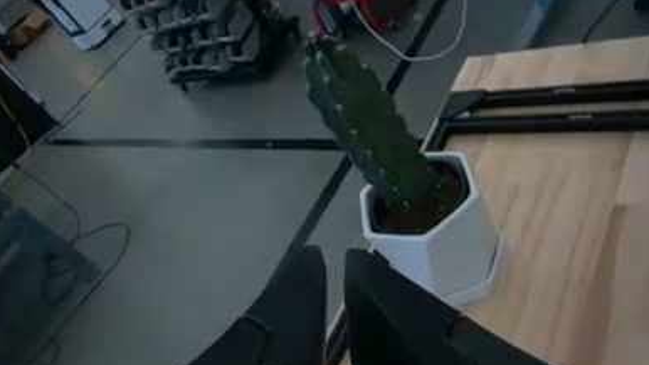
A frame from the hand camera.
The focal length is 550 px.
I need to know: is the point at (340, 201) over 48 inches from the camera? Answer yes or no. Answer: Yes.
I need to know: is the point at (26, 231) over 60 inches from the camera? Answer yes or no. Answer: Yes.
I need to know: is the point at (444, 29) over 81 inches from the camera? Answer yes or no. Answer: Yes.
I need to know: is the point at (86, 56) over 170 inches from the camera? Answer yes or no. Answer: Yes.
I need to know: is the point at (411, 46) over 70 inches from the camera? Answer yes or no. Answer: Yes.
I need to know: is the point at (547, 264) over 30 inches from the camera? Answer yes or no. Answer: No.
